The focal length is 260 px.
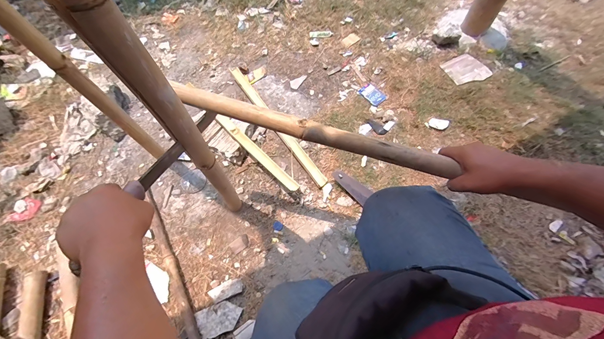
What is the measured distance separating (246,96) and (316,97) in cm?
30.3

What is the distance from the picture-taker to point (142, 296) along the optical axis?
270 millimetres

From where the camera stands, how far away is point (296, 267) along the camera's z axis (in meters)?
0.80

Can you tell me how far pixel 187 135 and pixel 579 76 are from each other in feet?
4.86

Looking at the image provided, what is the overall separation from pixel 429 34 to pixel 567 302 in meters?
1.19

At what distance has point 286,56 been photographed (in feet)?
3.99

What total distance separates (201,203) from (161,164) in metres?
0.52

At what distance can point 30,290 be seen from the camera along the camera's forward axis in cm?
79.1

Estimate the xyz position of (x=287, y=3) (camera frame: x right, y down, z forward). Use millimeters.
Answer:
(-75, -838, 1297)

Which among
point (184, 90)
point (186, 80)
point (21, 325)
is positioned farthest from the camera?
point (186, 80)

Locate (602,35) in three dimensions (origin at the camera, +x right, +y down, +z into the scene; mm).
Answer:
(1219, -541, 1040)

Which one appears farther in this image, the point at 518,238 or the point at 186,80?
the point at 186,80

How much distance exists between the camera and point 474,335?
0.957 feet

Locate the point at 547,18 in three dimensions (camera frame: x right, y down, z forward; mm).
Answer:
(1179, -724, 1234)

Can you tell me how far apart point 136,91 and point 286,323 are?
0.46 metres

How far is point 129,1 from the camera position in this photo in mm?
1348

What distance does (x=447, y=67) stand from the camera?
3.581 ft

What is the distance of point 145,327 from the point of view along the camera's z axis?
0.25 m

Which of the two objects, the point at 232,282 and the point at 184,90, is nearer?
the point at 184,90

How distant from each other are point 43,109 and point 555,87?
2.18 meters

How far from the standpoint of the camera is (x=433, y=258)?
16.92 inches

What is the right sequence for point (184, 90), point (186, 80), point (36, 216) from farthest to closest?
point (186, 80) > point (36, 216) > point (184, 90)

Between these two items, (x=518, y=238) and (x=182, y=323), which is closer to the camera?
(x=182, y=323)
